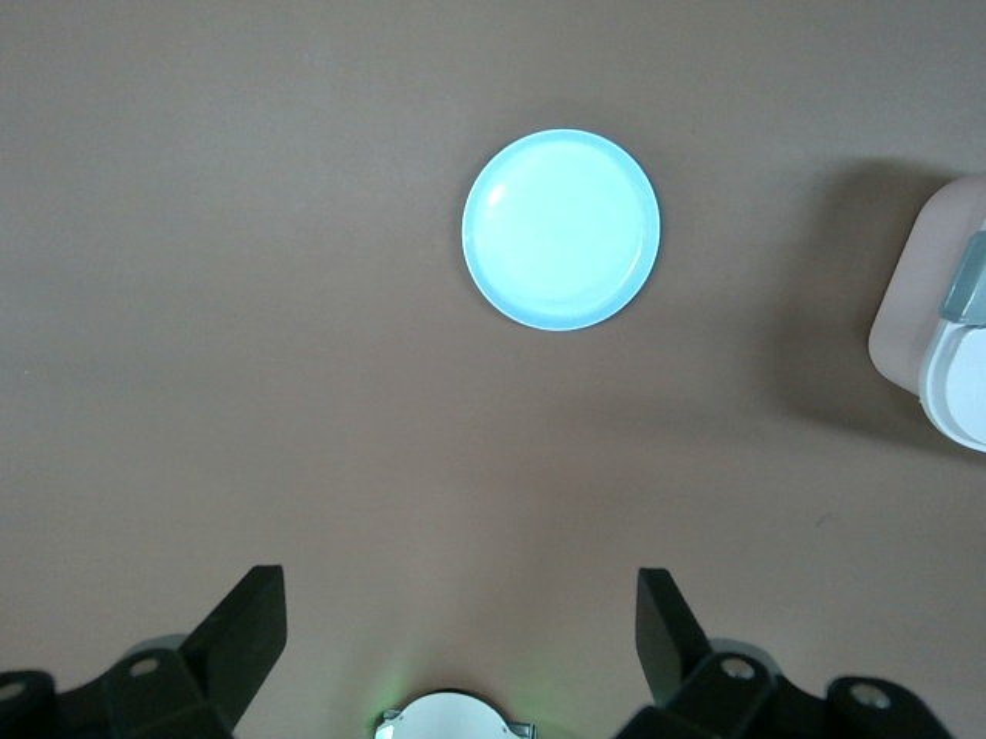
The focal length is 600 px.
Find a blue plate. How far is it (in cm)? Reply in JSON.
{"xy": [563, 216], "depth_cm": 57.0}
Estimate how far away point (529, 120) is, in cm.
55.8
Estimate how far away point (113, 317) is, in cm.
63.5
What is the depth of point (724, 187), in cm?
55.9
